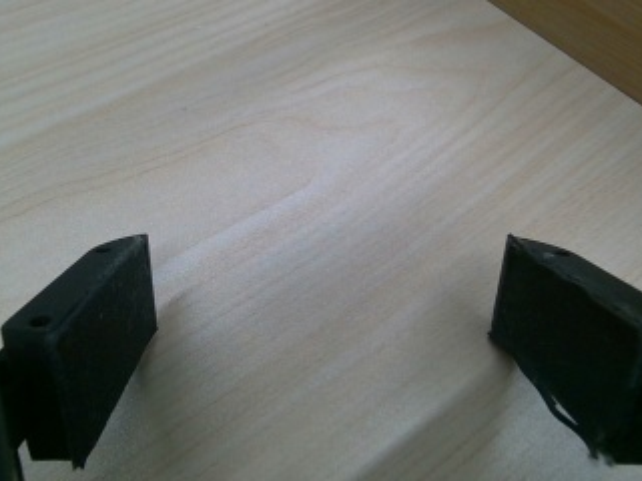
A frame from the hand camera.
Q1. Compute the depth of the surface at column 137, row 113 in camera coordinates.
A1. Estimated at 131 mm.

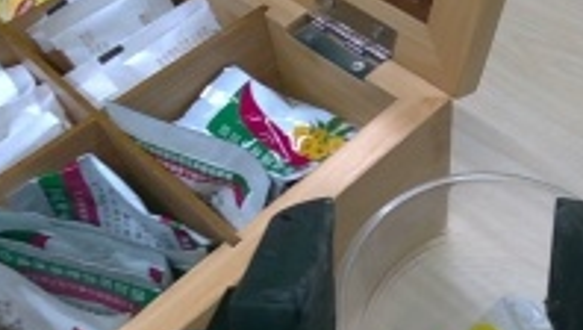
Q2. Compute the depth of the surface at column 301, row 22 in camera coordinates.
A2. Estimated at 234 mm.

